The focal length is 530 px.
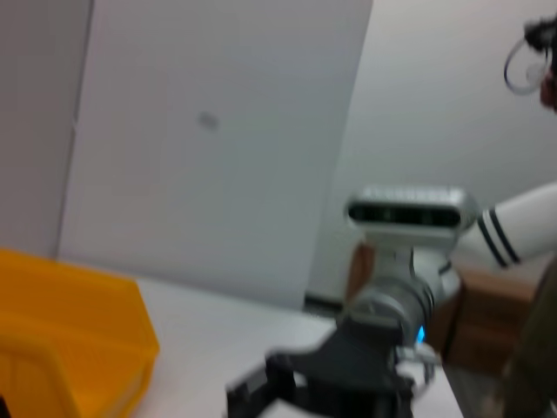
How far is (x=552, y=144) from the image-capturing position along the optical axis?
6.086 feet

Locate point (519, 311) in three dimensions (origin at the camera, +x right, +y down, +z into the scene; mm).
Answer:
(908, 369, 1974)

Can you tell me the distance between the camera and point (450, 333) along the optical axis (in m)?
2.010

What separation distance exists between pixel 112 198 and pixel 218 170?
0.176 m

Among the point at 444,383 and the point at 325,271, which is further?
the point at 325,271

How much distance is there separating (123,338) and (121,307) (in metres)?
0.029

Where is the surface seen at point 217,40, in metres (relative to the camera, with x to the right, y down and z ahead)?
(-0.084, -0.258, 0.803)

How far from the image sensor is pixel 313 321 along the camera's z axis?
798mm

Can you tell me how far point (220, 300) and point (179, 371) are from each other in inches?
9.33

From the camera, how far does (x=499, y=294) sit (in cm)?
196.3

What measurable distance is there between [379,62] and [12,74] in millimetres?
1403

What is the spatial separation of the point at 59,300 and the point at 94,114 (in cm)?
42.2

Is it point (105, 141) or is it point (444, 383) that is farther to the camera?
point (105, 141)

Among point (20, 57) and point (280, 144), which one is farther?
point (280, 144)

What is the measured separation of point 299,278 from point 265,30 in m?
0.391

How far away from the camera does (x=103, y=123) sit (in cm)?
83.2

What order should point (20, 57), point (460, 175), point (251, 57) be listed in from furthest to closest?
point (460, 175) → point (251, 57) → point (20, 57)

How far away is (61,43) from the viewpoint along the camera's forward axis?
28.76 inches

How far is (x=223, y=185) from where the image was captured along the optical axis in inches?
33.23

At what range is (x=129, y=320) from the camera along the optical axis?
1.597 feet

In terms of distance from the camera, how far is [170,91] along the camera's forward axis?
819 millimetres

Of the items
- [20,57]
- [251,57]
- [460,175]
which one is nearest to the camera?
[20,57]

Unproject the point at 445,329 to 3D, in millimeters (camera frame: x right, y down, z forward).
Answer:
(648, 445, 2008)
